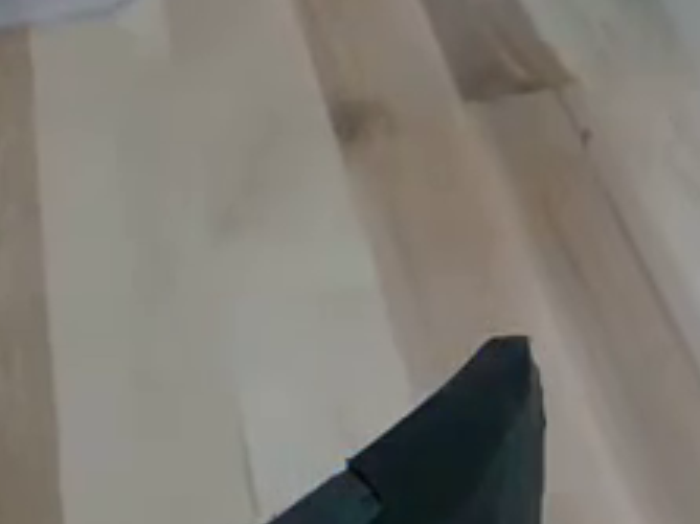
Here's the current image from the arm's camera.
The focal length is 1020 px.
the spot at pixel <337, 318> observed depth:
11.6 in
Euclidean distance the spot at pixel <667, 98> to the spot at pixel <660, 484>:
5.7 in
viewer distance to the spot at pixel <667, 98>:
13.3 in
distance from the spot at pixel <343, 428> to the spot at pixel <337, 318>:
1.3 in
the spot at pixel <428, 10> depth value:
14.6 in
